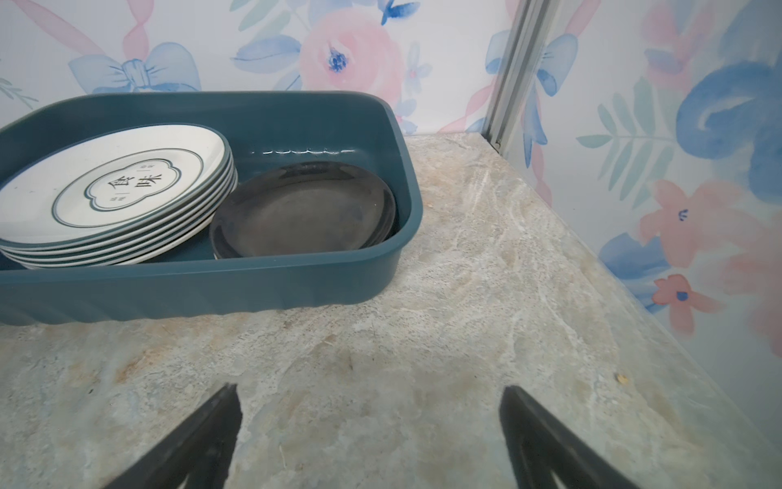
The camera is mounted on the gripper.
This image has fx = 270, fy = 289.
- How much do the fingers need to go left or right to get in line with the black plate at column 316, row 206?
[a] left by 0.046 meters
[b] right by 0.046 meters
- [a] left by 0.046 meters
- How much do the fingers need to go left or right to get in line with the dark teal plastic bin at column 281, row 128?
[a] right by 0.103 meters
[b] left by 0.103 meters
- [b] left by 0.103 meters
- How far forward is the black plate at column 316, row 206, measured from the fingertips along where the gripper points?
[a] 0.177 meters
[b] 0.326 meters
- [a] 0.177 meters
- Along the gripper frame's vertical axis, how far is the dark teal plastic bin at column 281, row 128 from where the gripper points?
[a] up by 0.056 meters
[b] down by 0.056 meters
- [a] up by 0.056 meters
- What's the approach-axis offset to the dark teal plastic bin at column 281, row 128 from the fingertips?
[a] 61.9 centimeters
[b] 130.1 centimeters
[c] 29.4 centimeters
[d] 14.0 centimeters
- [c] 29.4 centimeters
